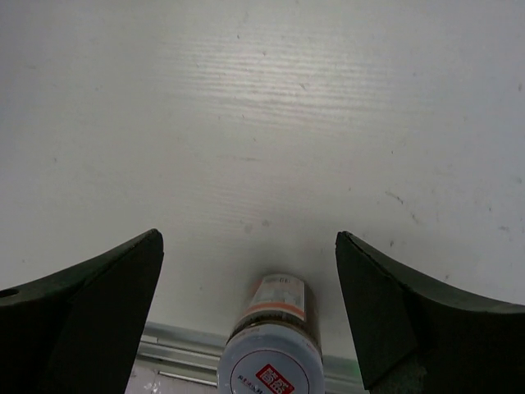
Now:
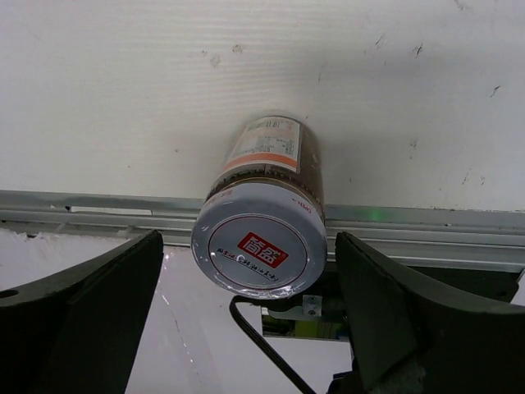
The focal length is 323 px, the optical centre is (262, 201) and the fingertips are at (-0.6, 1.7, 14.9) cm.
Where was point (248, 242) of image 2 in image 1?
[264, 372]
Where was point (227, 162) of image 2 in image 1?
[250, 306]
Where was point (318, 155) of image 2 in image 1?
[317, 310]
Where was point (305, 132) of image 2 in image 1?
[308, 290]
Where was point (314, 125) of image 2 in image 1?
[314, 285]
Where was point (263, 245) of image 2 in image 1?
[276, 376]
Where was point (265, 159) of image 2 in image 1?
[281, 307]
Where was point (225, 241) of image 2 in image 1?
[247, 370]
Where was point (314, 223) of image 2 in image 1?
[317, 362]
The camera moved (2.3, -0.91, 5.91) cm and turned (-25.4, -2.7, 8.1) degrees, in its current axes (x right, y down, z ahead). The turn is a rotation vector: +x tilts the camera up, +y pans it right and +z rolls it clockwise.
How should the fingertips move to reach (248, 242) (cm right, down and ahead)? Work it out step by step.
In image 1: (264, 372)
Lens distortion: small
Without the rotation = (264, 372) rotated by (25.4, 2.7, -8.1) degrees = (290, 213)
Shift in x = 290 - 248 = 42 px
Pixels from centre = 290 - 262 = 28 px
Depth = (focal length * move right - pixels from centre * move ahead) / shift = (323 * 2.3 - 28 * 5.91) / 42 = (742.9 - 165.48) / 42 = 577.42 / 42 = 13.7 cm
Right of the camera = (x - centre x) * depth / focal length = (248 - 262) * 13.7 / 323 = -0.6 cm
Down from the camera = (y - centre y) * depth / focal length = (242 - 201) * 13.7 / 323 = 1.7 cm
Offset = (right, down, depth) - fingertips = (-0.6, 1.7, 13.7) - (-0.6, 1.7, 14.9) = (0.0, 0.0, -1.2) cm
Between the fingers? yes
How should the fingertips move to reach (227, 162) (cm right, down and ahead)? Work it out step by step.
In image 1: (250, 306)
Lens distortion: small
Without the rotation = (250, 306) rotated by (25.4, 2.7, -8.1) degrees = (270, 159)
Shift in x = 270 - 227 = 43 px
Pixels from centre = 270 - 262 = 8 px
Depth = (focal length * move right - pixels from centre * move ahead) / shift = (323 * 2.3 - 8 * 5.91) / 43 = (742.9 - 47.28) / 43 = 695.62 / 43 = 16.2 cm
Right of the camera = (x - centre x) * depth / focal length = (227 - 262) * 16.2 / 323 = -1.8 cm
Down from the camera = (y - centre y) * depth / focal length = (162 - 201) * 16.2 / 323 = -2.0 cm
Offset = (right, down, depth) - fingertips = (-1.8, -2.0, 16.2) - (-0.6, 1.7, 14.9) = (-1.2, -3.7, 1.3) cm
Between the fingers? no
